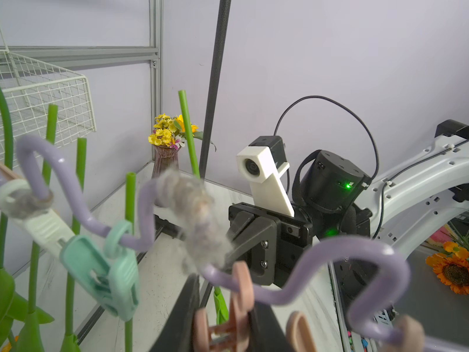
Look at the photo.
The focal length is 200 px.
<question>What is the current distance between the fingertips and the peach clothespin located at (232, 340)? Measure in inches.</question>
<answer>about 0.9 in</answer>
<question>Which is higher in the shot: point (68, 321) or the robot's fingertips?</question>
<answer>the robot's fingertips</answer>
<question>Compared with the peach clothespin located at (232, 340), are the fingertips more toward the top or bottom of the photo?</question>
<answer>top</answer>
